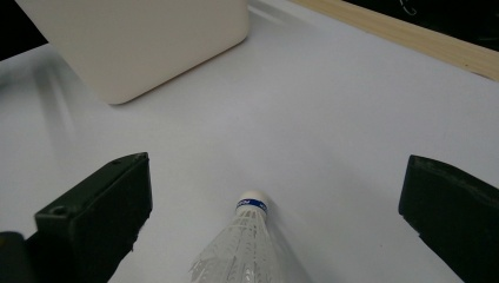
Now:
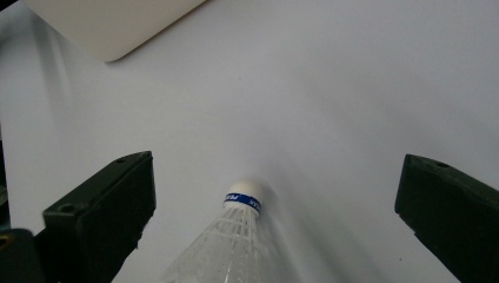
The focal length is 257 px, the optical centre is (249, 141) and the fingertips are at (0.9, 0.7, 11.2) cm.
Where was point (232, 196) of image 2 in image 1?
[244, 201]
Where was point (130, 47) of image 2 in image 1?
[137, 93]
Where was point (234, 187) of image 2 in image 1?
[245, 195]
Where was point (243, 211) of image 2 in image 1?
[255, 212]
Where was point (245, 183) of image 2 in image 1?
[253, 191]
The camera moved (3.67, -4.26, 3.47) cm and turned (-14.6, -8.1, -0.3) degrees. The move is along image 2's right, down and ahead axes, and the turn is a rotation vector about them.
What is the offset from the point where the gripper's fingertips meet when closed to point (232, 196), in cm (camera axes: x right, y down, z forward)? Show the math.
Same point in image 1: (244, 201)
Lens distortion: small
With the camera's turn undone = (244, 201) rotated by (14.6, 8.1, 0.3) degrees = (280, 135)
Disparity in y = 135 - 196 = -61 px
Pixels from centre = 135 - 141 = -6 px
Depth = (focal length * move down - pixels from centre * move ahead) / disparity = (257 * (-4.26) - (-6) * 3.47) / (-61) = (-1094.82 - (-20.82)) / (-61) = -1074 / (-61) = 17.6 cm
Right of the camera = (x - centre x) * depth / focal length = (232 - 249) * 17.6 / 257 = -1.2 cm
Down from the camera = (y - centre y) * depth / focal length = (196 - 141) * 17.6 / 257 = 3.8 cm
Offset = (right, down, depth) - fingertips = (-1.2, 3.8, 17.6) - (0.9, 0.7, 11.2) = (-2.1, 3.1, 6.4) cm
If I closed now, would that point be between the fingertips? no
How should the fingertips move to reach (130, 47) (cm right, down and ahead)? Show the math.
Same point in image 1: (137, 93)
Lens distortion: small
With the camera's turn undone = (137, 93) rotated by (14.6, 8.1, 0.3) degrees = (171, 24)
Disparity in x = 171 - 130 = 41 px
Pixels from centre = 171 - 249 = -78 px
Depth = (focal length * move right - pixels from centre * move ahead) / disparity = (257 * 3.67 - (-78) * 3.47) / 41 = (943.19 - (-270.66)) / 41 = 1213.85 / 41 = 29.6 cm
Right of the camera = (x - centre x) * depth / focal length = (130 - 249) * 29.6 / 257 = -13.7 cm
Down from the camera = (y - centre y) * depth / focal length = (47 - 141) * 29.6 / 257 = -10.8 cm
Offset = (right, down, depth) - fingertips = (-13.7, -10.8, 29.6) - (0.9, 0.7, 11.2) = (-14.6, -11.5, 18.4) cm
If I closed now, would that point be between the fingertips? no
